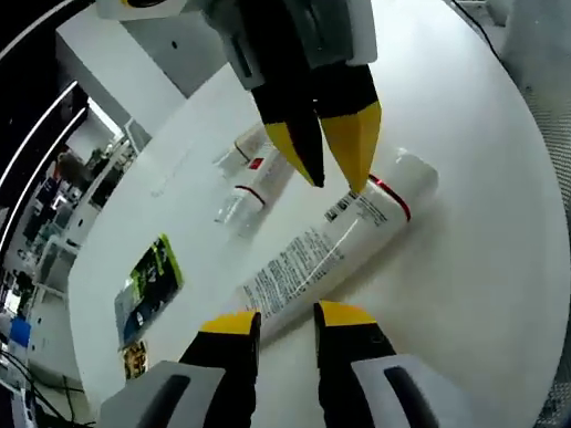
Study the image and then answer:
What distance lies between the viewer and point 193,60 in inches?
99.66

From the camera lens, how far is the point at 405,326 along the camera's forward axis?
11.2 centimetres

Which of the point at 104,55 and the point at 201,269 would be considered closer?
the point at 201,269

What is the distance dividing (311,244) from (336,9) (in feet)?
0.439

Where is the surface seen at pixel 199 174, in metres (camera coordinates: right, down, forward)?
(-0.142, -0.064, 0.365)

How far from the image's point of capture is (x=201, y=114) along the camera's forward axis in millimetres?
607

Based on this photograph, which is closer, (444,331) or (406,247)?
(444,331)

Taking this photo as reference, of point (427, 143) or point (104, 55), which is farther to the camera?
point (104, 55)

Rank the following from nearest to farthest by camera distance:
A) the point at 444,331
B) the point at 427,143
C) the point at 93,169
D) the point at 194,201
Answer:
the point at 444,331
the point at 427,143
the point at 194,201
the point at 93,169

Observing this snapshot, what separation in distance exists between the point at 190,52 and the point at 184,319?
3.377m

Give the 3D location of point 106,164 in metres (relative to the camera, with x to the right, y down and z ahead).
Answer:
(-2.145, -0.555, 2.167)

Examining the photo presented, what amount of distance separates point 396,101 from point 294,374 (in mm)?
273

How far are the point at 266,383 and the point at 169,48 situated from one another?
12.030 feet

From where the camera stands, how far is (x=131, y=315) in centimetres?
24.8

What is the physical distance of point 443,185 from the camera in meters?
0.144

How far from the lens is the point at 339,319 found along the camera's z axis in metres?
0.089

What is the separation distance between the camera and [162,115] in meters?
2.367

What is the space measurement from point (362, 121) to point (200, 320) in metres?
0.205

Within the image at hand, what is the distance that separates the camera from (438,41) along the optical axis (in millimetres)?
242

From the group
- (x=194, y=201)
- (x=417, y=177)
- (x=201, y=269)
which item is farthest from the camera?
(x=194, y=201)

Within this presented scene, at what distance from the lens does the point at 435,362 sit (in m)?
0.090

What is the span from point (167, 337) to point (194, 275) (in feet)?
0.252

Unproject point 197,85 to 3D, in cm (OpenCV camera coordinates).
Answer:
(-129.9, -186.6, 290.0)
